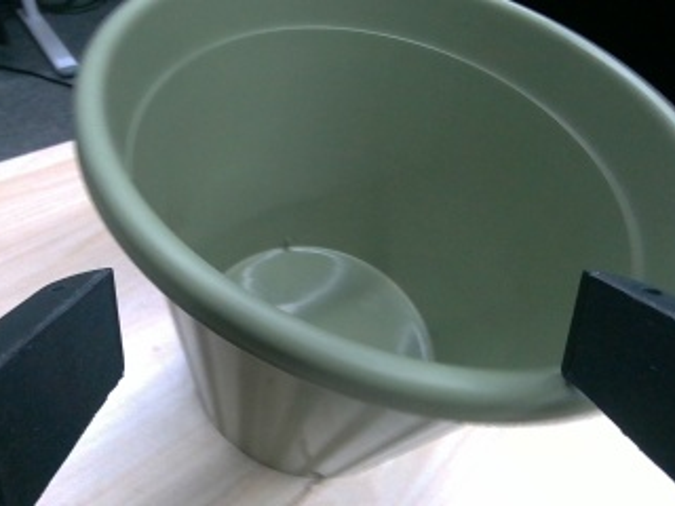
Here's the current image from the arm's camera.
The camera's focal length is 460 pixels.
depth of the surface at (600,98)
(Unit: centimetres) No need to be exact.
21

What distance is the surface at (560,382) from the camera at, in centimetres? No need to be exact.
9

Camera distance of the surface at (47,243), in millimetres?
315

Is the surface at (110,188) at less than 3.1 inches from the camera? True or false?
false

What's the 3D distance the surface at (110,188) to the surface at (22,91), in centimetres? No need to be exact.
165

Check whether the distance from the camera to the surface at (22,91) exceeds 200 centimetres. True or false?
false

